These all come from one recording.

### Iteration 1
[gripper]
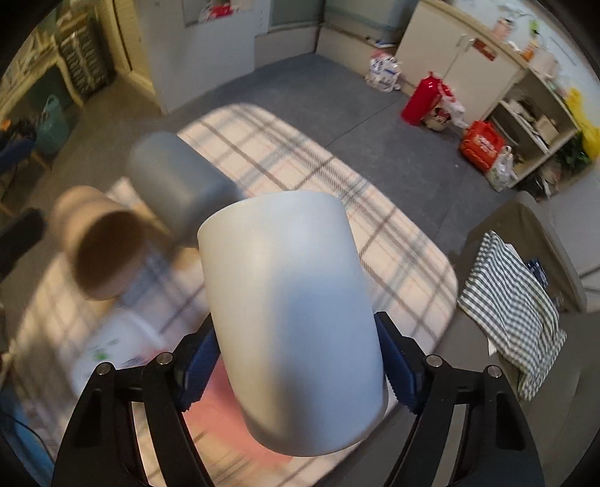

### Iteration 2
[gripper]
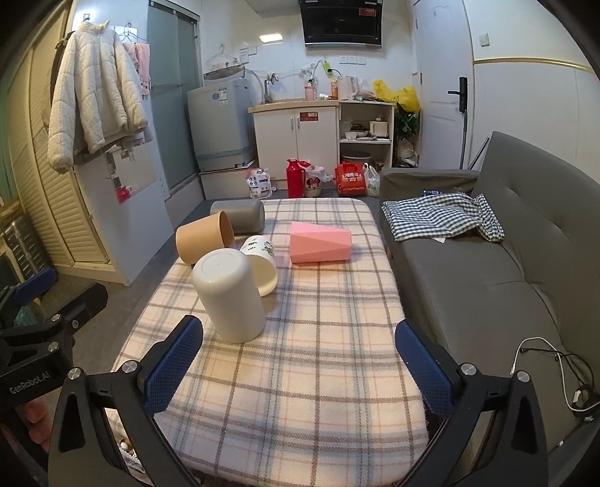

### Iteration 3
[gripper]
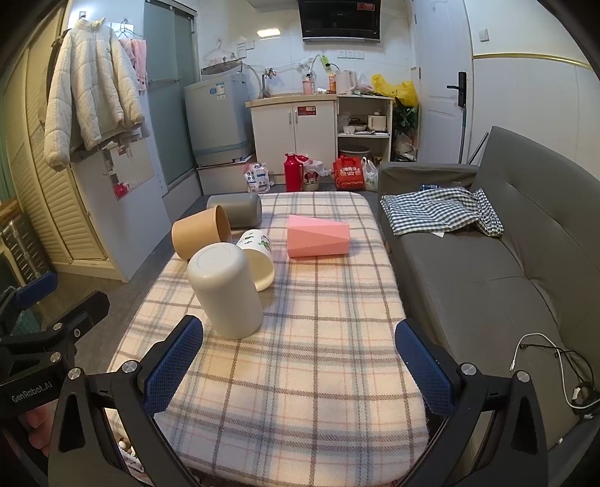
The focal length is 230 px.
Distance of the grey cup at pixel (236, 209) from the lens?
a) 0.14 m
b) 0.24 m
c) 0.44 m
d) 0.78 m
c
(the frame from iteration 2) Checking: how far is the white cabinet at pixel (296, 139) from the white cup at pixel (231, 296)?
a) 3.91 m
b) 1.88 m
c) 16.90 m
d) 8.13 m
b
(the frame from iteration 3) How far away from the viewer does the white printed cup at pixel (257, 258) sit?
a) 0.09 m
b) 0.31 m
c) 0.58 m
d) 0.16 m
b
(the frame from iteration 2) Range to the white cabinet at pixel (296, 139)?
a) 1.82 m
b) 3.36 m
a
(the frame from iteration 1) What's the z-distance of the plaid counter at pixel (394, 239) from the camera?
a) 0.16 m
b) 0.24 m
b
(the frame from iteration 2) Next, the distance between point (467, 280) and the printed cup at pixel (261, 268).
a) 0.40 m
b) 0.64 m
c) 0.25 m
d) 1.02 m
b
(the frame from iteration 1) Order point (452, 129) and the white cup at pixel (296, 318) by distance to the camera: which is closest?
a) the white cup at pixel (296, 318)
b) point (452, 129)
a
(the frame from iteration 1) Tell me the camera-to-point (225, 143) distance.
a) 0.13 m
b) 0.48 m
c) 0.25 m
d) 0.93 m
c
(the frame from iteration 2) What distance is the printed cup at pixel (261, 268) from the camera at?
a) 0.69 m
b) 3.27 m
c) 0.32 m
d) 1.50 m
c
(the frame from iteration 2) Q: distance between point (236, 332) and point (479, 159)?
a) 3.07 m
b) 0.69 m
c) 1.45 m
c
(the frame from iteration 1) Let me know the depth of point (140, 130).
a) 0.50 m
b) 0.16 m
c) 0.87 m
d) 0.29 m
c
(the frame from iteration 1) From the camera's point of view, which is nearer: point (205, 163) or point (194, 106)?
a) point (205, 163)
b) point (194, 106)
a
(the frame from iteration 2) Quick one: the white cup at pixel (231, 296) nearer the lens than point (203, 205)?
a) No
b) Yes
b
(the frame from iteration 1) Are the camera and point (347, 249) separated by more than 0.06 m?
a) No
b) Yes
b
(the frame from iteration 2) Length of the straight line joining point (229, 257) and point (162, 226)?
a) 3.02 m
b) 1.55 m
b
